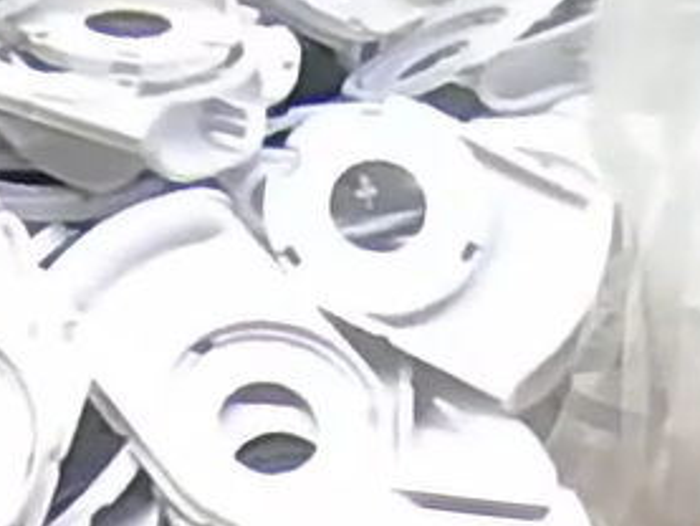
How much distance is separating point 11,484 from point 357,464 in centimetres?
7.8

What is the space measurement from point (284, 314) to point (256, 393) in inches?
0.89

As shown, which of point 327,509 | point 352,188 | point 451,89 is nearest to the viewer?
point 327,509

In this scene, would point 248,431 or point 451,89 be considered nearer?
point 248,431

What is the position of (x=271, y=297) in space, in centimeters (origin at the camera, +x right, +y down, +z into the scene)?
(-1.8, 0.8, 37.8)

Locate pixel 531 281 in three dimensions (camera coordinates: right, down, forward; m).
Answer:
(0.043, 0.005, 0.383)

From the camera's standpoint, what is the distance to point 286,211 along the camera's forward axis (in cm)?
38.6

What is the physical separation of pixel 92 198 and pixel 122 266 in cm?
4.8

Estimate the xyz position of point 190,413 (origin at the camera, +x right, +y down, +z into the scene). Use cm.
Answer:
(-3.5, 3.3, 35.4)

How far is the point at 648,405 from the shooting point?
1.173ft

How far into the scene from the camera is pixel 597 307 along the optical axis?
0.373 m

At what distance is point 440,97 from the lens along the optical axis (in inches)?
18.11

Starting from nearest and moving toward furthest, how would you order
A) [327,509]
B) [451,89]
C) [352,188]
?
[327,509] < [352,188] < [451,89]

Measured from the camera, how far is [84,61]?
1.324 feet

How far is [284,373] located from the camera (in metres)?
0.367

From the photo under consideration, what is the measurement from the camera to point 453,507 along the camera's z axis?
0.351m

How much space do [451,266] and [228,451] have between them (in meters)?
0.072

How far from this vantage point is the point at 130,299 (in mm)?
361

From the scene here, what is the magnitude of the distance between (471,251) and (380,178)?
0.029 m

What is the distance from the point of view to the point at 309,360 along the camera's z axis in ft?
1.214

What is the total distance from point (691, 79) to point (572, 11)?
0.313 ft

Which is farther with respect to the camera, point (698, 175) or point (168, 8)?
point (168, 8)

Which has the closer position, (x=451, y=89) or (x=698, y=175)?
(x=698, y=175)
